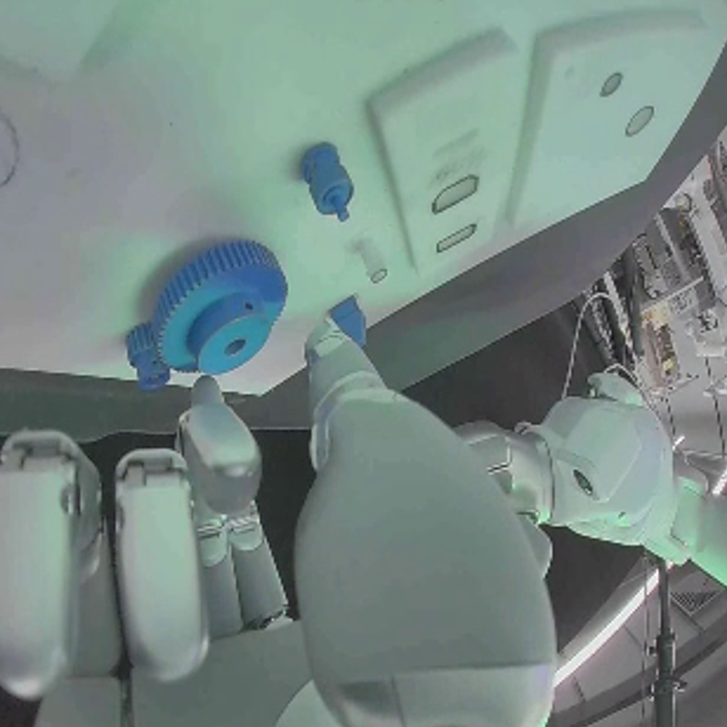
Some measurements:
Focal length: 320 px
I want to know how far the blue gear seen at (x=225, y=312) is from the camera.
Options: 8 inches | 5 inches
5 inches

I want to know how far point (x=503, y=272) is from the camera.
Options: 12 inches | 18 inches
12 inches

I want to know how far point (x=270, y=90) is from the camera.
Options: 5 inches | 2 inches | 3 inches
3 inches

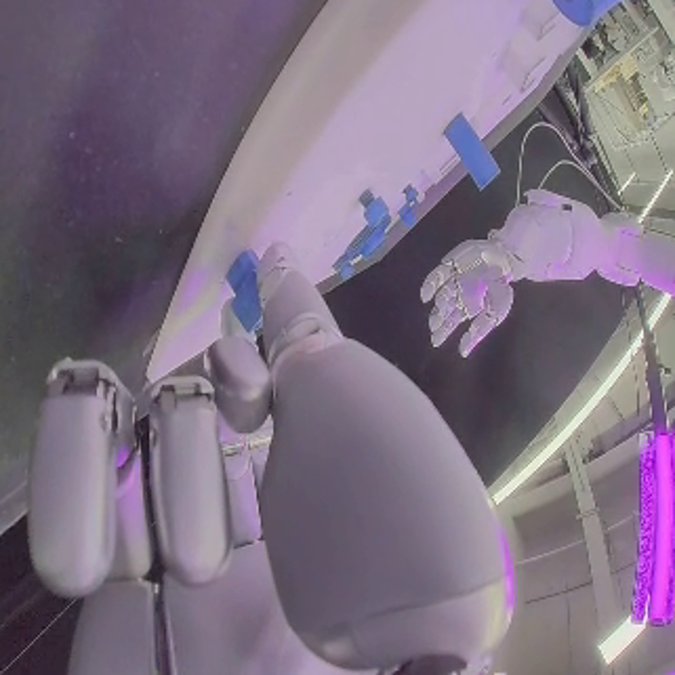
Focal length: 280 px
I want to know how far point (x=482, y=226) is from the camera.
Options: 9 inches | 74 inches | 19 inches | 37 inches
37 inches

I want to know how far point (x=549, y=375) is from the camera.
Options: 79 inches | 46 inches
46 inches

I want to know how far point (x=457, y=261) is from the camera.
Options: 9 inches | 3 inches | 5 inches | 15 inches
15 inches

